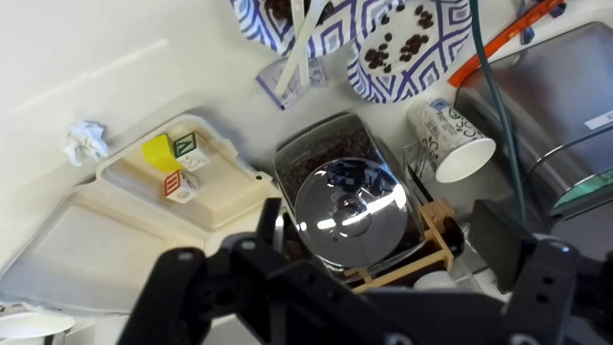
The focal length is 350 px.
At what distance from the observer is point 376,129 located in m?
0.540

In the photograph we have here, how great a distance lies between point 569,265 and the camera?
104mm

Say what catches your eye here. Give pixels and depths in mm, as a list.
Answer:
- coffee-bean jar [347, 201]: 425 mm
- white red-lettered block [181, 186]: 454 mm
- plain yellow cube [161, 153]: 416 mm
- takeout clamshell [225, 189]: 533 mm
- white green-lettered block [191, 152]: 413 mm

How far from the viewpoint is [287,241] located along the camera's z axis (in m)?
0.643

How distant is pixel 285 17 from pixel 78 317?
420 mm

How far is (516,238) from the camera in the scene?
126mm

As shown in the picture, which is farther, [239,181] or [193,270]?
[239,181]

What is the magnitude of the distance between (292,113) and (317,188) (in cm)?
10.7

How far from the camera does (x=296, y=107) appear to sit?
0.453 m

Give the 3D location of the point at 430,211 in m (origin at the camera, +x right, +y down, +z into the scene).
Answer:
(0.200, 0.062, 0.580)

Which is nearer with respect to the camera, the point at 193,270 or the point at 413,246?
the point at 193,270

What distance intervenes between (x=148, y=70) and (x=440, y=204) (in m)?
0.474

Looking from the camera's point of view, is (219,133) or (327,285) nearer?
(327,285)

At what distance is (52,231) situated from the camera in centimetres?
42.2

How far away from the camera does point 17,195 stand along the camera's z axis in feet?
1.368

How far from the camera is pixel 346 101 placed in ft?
1.557

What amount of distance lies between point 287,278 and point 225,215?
49.4 centimetres

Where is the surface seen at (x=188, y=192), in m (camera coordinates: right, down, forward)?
(-0.160, 0.025, 0.467)
